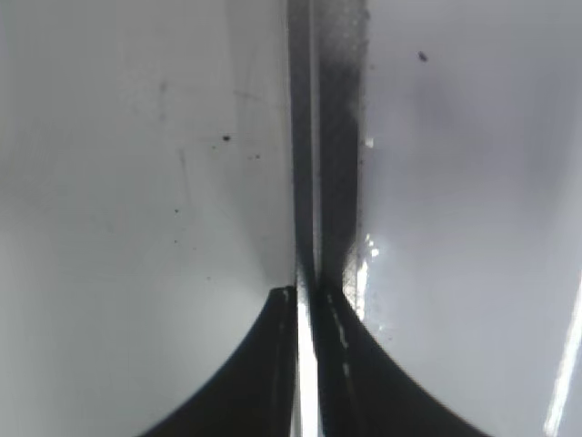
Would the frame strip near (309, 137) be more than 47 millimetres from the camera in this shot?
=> yes
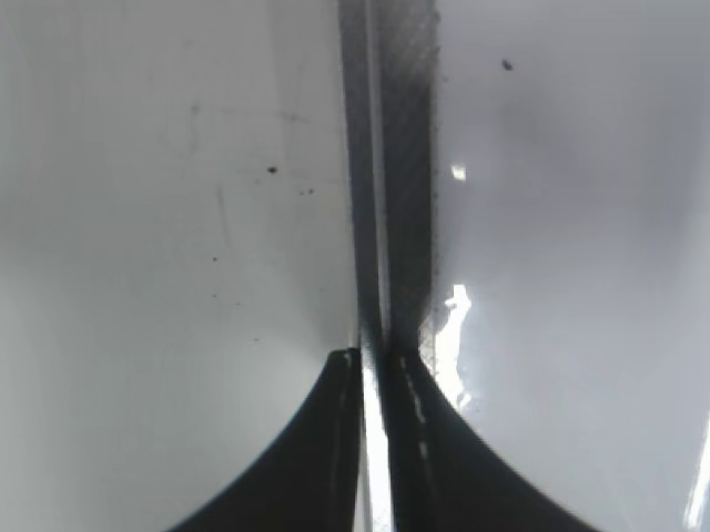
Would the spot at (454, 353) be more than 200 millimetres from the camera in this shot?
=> no
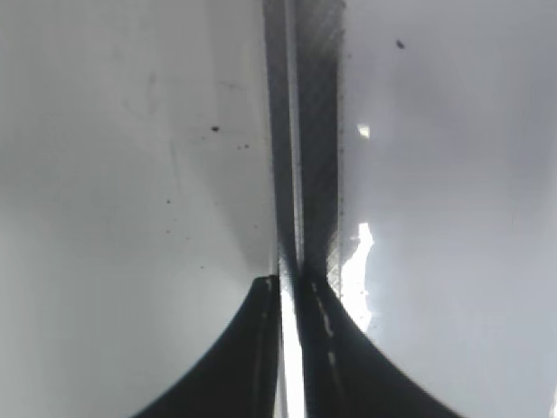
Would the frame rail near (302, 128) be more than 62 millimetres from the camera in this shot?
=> yes
